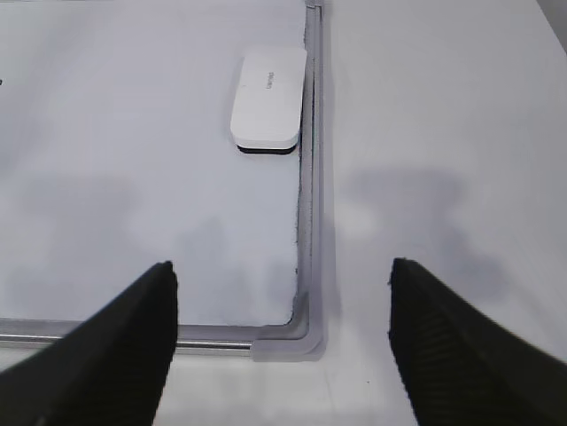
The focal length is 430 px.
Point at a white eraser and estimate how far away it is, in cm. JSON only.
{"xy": [267, 110], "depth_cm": 38.1}
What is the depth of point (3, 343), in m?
0.296
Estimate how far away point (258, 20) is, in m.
0.520
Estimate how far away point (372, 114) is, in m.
0.428
